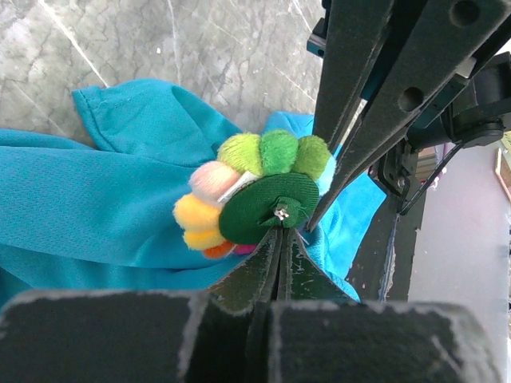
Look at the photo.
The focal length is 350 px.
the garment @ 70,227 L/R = left
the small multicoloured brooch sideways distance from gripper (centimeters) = 0.8 left
